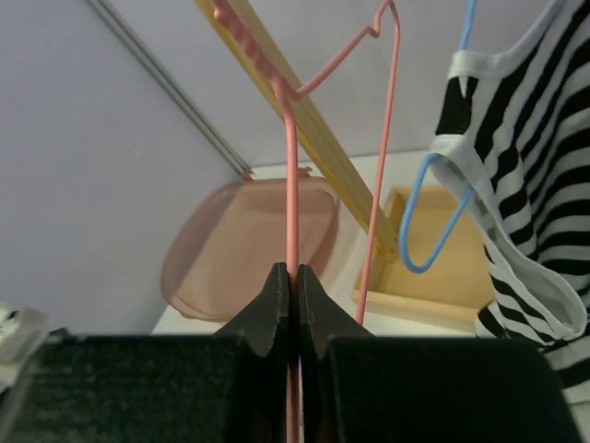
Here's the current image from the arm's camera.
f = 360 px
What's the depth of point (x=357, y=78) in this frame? Around 69 cm.
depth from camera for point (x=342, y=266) Around 70 cm.
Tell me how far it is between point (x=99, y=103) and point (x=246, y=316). Around 89 cm.
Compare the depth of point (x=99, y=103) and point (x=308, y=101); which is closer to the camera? Point (x=308, y=101).
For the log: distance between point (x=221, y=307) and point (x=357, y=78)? Around 55 cm.
